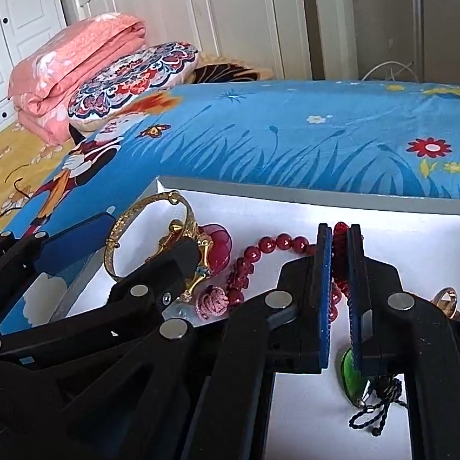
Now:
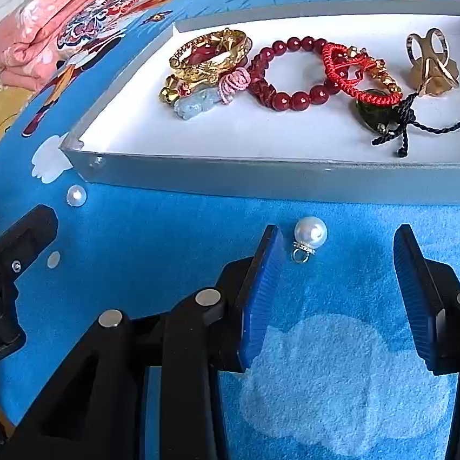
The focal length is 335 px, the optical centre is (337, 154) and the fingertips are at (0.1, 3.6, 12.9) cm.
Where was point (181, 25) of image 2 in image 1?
[166, 178]
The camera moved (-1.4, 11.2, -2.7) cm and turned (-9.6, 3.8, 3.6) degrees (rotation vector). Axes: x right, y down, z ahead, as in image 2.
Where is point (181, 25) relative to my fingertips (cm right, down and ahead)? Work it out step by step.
Same point in image 1: (166, 178)
Lens distortion: too large to triangulate
Depth ~ 27.6 cm
Right of the camera ~ -14.8 cm
Down from the camera ~ -12.2 cm
Offset = (right, down, depth) - fingertips = (-14.8, -12.2, 27.6) - (0.1, 3.6, 12.9) = (-14.9, -15.8, 14.7) cm
Between the fingers? no
